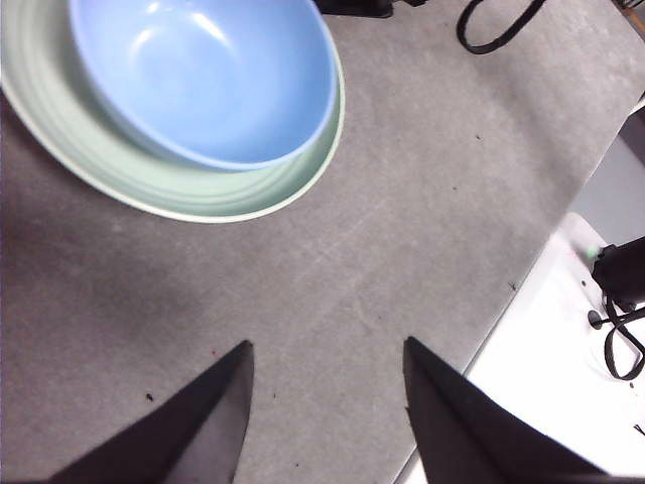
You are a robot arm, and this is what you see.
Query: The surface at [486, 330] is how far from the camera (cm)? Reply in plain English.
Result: Roughly 39.7 cm.
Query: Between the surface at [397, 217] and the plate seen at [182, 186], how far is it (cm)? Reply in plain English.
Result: I'd say 18.6 cm.
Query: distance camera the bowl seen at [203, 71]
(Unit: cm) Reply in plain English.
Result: 33.3 cm or so.
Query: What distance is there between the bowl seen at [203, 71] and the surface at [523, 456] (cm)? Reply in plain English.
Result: It comes to 33.0 cm.
